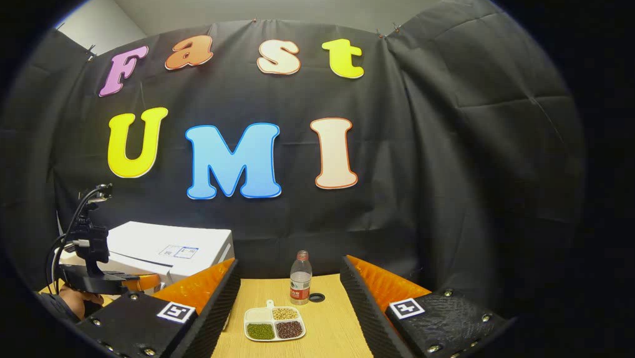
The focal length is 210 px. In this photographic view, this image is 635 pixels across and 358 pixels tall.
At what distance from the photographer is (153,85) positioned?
0.510 metres

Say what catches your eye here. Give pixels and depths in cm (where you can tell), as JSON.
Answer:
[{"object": "wooden table", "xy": [322, 348]}, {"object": "food tray", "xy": [274, 323], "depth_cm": 38.7}, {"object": "bottle", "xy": [300, 278], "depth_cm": 47.6}]

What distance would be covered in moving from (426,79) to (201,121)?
0.906 metres

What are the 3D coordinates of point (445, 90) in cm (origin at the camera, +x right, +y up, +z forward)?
(51.1, 37.3, 58.4)

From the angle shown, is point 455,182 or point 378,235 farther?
point 378,235

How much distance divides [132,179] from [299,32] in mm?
1008

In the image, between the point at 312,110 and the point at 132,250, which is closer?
the point at 132,250

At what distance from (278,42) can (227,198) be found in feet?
2.502

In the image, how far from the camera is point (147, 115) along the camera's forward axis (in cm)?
51.2

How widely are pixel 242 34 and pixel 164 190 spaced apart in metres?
0.812

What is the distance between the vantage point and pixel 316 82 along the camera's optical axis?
2.294 feet

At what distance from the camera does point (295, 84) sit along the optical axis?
2.220ft

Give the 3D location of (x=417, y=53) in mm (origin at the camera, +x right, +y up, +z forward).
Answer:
(485, 627, 646)

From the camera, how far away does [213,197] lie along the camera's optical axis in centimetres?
59.7

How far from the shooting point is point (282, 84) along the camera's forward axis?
663 mm

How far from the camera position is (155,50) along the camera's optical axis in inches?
19.22

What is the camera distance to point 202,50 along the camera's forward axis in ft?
1.842
